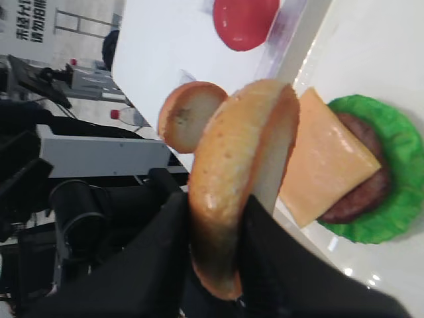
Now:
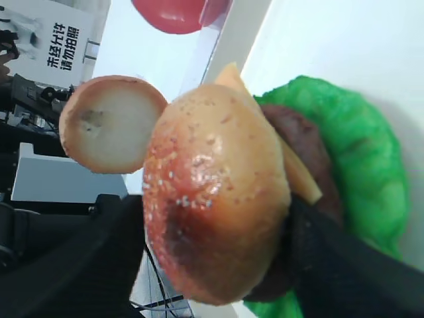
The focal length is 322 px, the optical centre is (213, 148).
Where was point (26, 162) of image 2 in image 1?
[50, 143]
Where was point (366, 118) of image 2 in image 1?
[401, 122]
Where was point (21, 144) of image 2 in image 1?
[38, 125]
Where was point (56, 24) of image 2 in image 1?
out of view
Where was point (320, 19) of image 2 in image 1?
[361, 53]
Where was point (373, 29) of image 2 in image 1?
[398, 65]
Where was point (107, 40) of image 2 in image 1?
[131, 31]
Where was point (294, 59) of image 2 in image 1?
[341, 76]
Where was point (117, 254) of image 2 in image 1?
on the gripper
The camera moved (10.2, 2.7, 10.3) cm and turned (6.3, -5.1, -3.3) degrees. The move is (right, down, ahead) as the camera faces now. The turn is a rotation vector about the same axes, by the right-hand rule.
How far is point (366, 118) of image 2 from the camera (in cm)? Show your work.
Match in image 1: (401, 122)
Lens distortion: small
Without the rotation = (401, 122) rotated by (-6.3, 5.1, 3.3) degrees = (442, 169)
Disparity in x = 442 - 366 = 76 px
Pixels from centre = 442 - 213 = 229 px
Depth = (focal length · move right - pixels from centre · move ahead) / disparity = (322 · 10.2 - 229 · 10.3) / 76 = (3284.4 - 2358.7) / 76 = 925.7 / 76 = 12.2 cm
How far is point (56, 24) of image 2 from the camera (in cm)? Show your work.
Match in image 1: out of view, so can't triangulate
Estimated depth ≈ 264.2 cm
